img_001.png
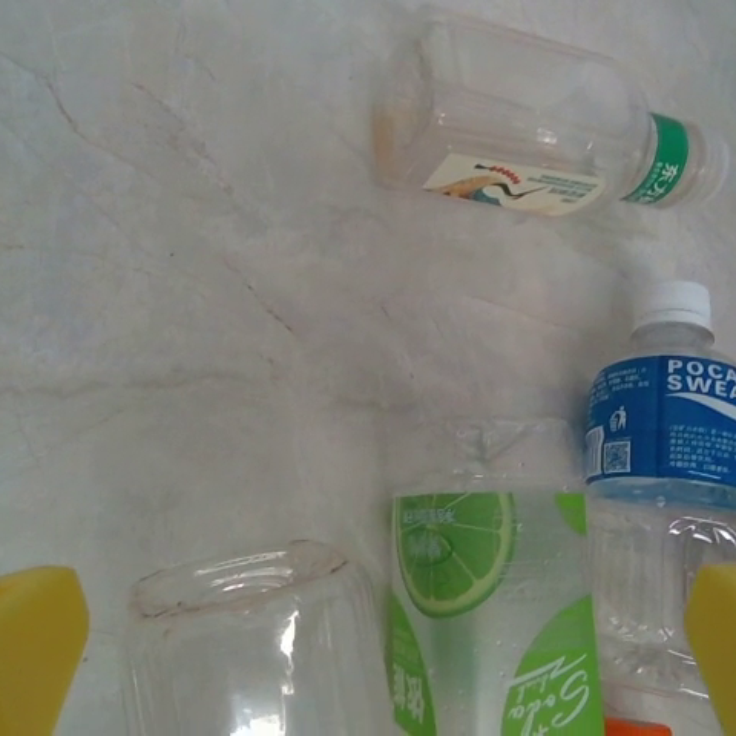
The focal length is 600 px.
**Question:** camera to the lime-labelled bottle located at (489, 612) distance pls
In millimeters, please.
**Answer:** 171 mm

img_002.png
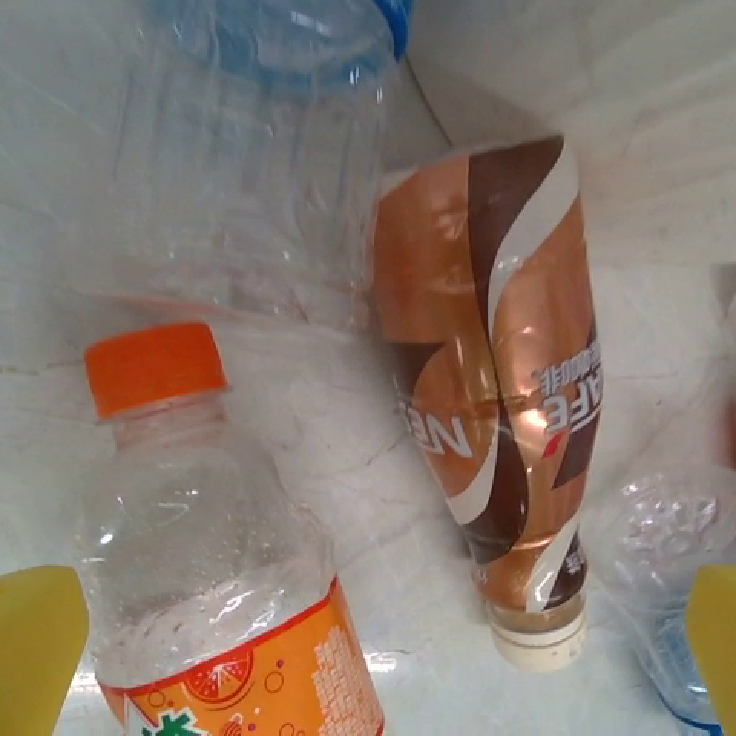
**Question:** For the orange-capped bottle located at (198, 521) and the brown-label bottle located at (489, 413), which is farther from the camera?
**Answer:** the brown-label bottle

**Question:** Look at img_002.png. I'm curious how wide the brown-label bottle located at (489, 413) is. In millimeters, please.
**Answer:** 54 mm

